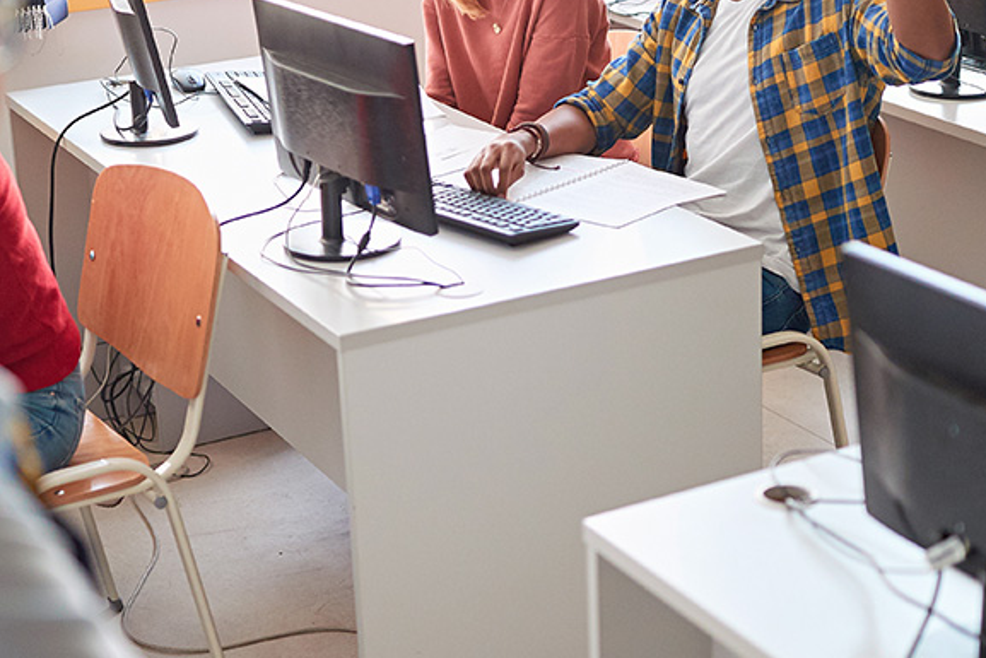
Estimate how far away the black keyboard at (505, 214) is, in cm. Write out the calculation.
Edges: (432, 191), (573, 229)
Real size ≈ 22.2 cm
Size in pixels = sqrt((573 - 432)^2 + (229 - 191)^2) = 146 px
Focal length ≈ 1730 px
Distance from the camera = focal length * real size / size in pixels = 1730 * 22.2 / 146 = 263.1 cm
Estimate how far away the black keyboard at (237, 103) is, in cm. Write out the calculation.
Edges: (206, 74), (269, 132)
Real size ≈ 17.3 cm
Size in pixels = sqrt((269 - 206)^2 + (132 - 74)^2) = 86 px
Distance from the camera = focal length * real size / size in pixels = 1730 * 17.3 / 86 = 348.0 cm
